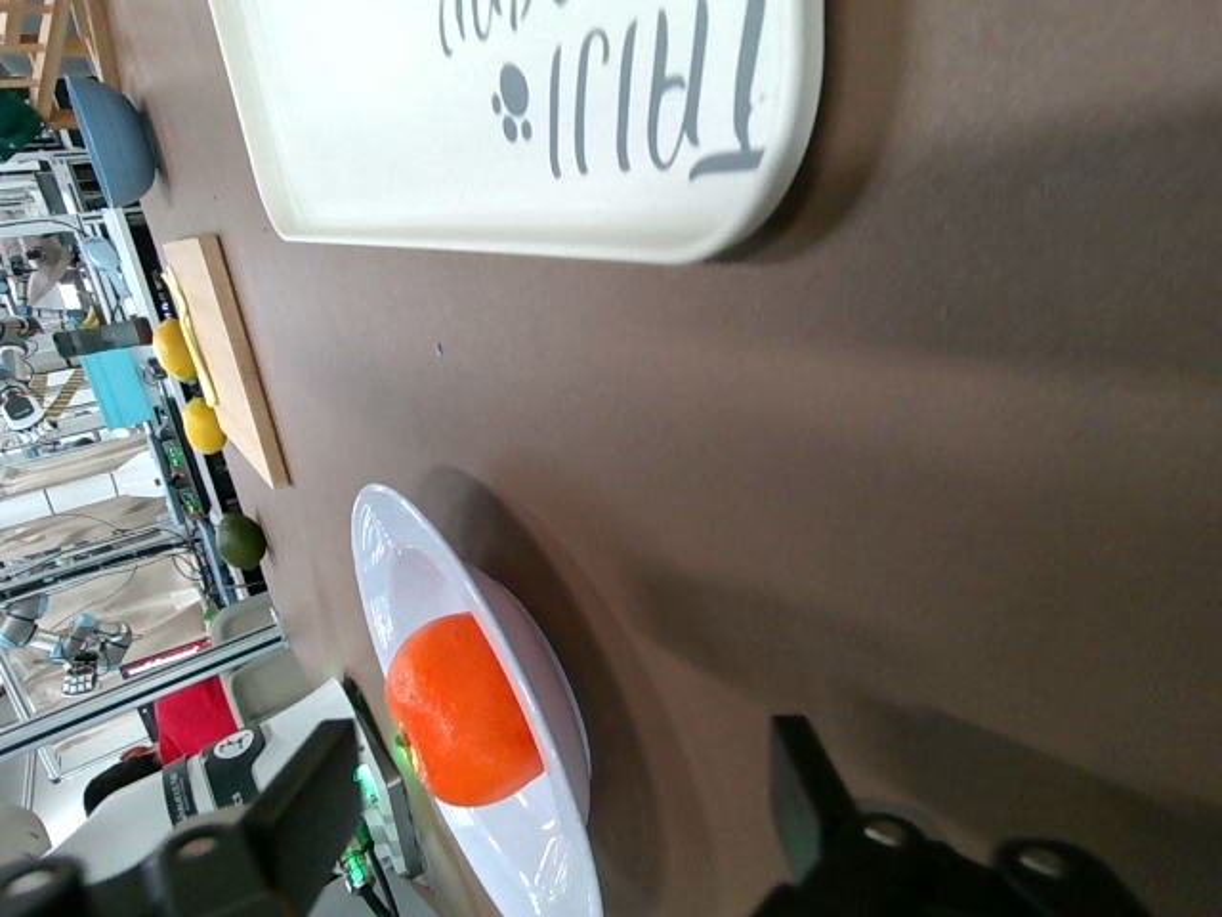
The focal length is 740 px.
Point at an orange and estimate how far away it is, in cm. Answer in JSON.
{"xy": [451, 702], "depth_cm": 26.4}
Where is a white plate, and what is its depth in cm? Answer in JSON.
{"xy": [524, 845], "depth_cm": 34.4}
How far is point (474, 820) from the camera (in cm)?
38.2
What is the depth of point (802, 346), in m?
0.146
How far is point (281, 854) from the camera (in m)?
0.116
